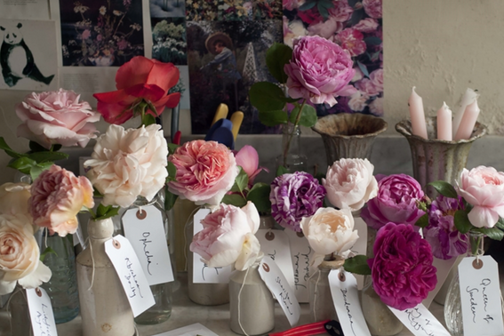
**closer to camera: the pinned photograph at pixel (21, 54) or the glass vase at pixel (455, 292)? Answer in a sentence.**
The nearer one is the glass vase.

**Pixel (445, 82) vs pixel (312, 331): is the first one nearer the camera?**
nope

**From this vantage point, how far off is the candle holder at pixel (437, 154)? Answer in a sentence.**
It's 1.40 m away.

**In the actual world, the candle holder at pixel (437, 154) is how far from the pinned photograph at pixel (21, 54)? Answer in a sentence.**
It's about 0.67 m.

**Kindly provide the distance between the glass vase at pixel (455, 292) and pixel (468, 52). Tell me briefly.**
Close to 0.42 m.

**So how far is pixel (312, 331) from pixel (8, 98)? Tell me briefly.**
0.64 m

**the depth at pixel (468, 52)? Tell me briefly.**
Close to 1.50 m.

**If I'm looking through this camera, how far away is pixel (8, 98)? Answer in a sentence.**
The depth is 1.52 m.

